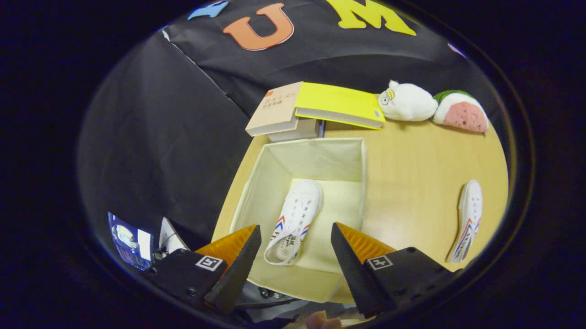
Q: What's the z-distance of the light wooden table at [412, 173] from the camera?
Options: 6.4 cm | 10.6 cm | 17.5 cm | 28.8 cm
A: 28.8 cm
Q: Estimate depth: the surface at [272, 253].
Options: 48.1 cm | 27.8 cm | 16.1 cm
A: 27.8 cm
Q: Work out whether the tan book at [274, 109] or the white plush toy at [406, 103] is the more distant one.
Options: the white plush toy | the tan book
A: the tan book
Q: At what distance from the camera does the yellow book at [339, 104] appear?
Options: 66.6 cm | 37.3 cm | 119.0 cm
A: 37.3 cm
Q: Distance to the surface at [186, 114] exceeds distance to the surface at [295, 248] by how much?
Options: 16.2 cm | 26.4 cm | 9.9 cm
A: 26.4 cm
